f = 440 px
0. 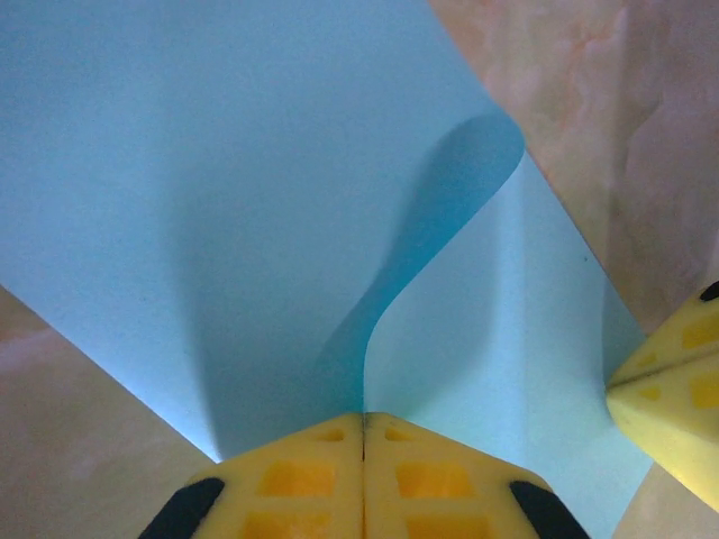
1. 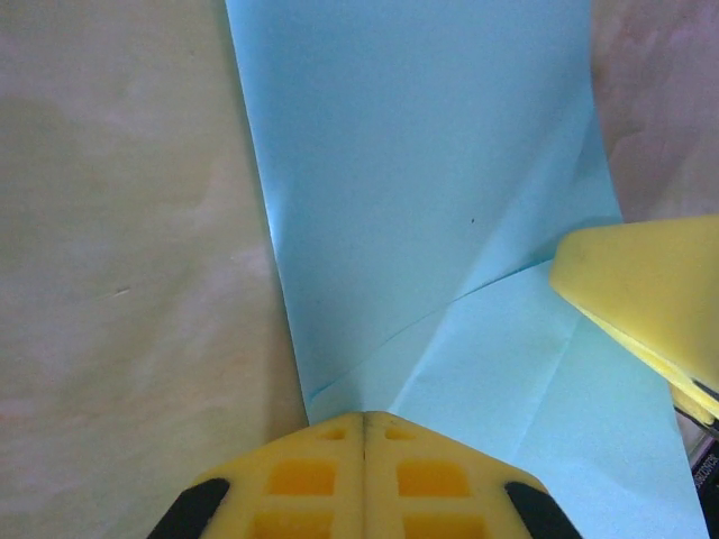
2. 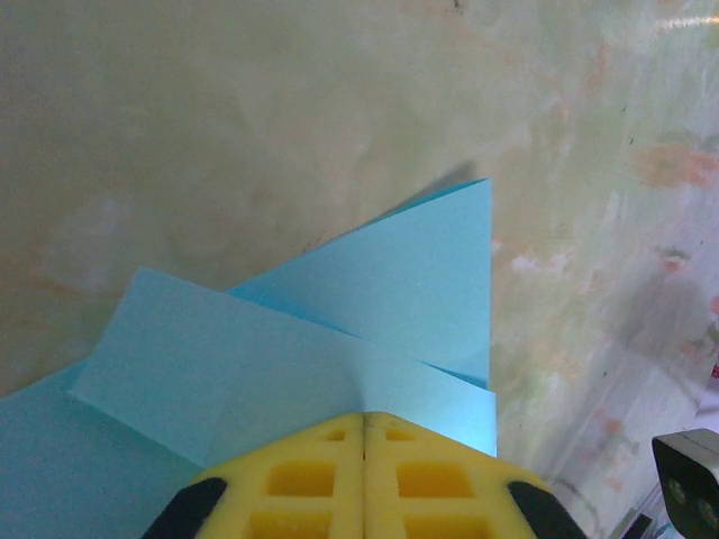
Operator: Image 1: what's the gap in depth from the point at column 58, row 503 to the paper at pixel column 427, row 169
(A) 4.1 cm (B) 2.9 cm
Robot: (B) 2.9 cm
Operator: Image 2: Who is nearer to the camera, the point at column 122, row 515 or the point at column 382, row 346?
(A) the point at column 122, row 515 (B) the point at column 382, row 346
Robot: (A) the point at column 122, row 515
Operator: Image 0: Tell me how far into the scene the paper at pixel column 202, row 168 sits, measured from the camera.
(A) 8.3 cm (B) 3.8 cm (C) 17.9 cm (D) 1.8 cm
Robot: (A) 8.3 cm
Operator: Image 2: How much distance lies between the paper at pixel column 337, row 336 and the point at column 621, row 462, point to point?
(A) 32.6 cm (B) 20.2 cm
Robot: (A) 32.6 cm
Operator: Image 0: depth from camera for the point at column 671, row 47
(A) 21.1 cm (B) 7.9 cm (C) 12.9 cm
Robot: (C) 12.9 cm
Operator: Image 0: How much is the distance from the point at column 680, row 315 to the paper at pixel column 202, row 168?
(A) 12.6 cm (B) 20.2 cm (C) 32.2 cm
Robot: (A) 12.6 cm
